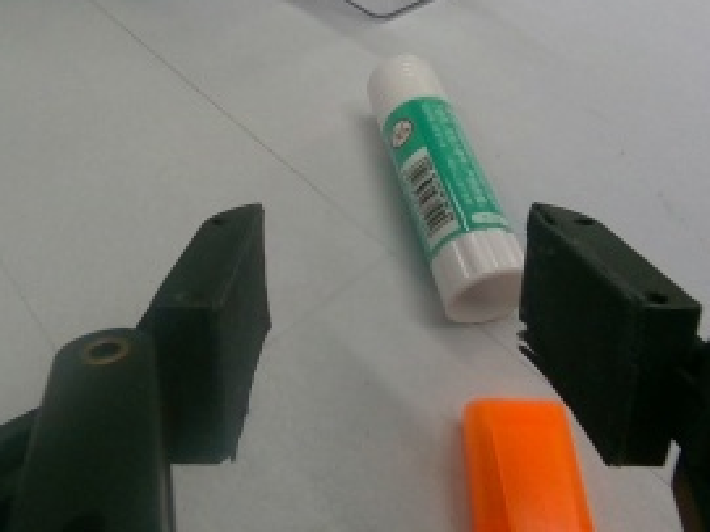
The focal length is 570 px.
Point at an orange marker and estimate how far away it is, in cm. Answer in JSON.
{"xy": [520, 459], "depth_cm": 12.4}
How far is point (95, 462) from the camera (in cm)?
5.1
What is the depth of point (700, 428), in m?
0.065
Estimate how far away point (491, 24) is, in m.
0.266
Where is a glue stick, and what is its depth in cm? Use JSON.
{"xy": [467, 239], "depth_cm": 15.1}
